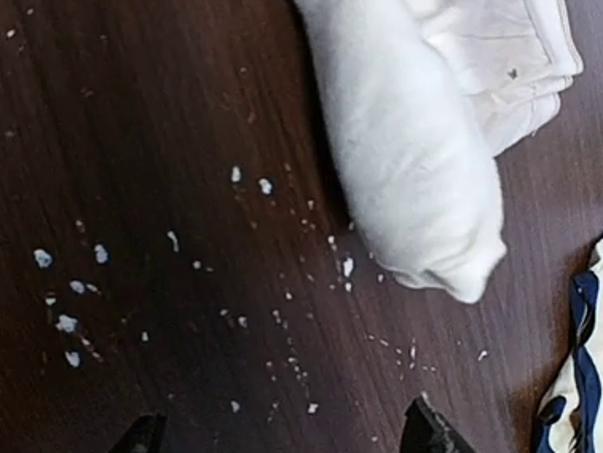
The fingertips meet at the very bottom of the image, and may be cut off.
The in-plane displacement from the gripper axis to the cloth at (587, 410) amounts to 18.5 centimeters to the right and 16.6 centimeters down.
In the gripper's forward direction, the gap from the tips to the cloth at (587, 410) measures 12.2 centimeters.
